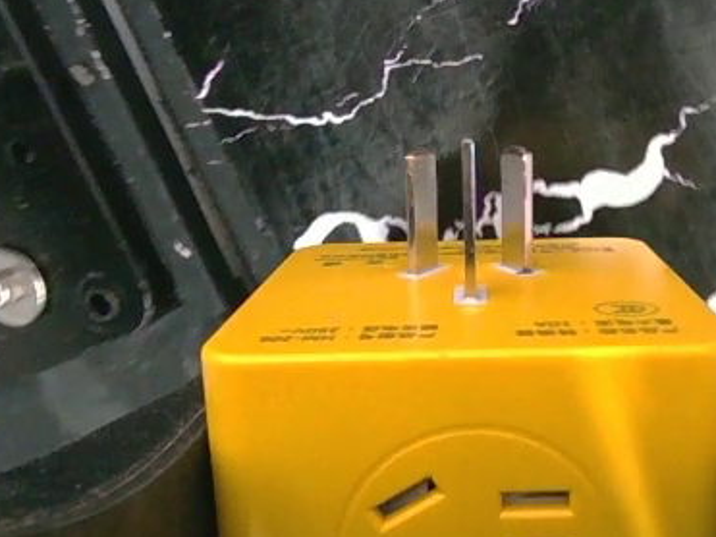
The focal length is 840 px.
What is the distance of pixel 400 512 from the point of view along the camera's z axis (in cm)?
9.6

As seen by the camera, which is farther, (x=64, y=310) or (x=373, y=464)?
(x=64, y=310)

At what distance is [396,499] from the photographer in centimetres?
9.6

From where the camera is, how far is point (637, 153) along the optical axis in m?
0.158

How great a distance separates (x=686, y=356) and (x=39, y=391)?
0.635 feet

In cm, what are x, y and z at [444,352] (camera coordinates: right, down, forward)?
(1.0, 0.9, 9.1)

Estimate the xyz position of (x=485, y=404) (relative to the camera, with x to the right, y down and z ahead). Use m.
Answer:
(0.014, 0.015, 0.091)

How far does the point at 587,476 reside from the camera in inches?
3.58

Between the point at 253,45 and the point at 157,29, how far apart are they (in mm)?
24

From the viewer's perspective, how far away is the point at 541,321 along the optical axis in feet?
0.323

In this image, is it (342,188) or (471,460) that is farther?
(342,188)

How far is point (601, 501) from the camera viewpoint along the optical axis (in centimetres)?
9.1

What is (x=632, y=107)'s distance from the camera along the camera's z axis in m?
0.156

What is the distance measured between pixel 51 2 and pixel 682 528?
0.574 ft

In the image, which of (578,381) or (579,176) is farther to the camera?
(579,176)

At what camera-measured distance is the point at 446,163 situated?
0.174 metres

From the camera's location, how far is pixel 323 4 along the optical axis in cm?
17.4

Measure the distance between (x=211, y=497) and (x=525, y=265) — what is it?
0.054 m

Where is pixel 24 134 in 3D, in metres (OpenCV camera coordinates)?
(-0.077, -0.032, 0.208)

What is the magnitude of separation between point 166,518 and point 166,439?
0.046ft

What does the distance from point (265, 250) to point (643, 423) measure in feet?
0.402

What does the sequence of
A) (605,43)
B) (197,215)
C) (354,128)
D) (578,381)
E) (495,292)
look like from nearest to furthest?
(578,381) < (495,292) < (605,43) < (354,128) < (197,215)

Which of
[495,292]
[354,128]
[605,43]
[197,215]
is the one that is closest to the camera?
[495,292]
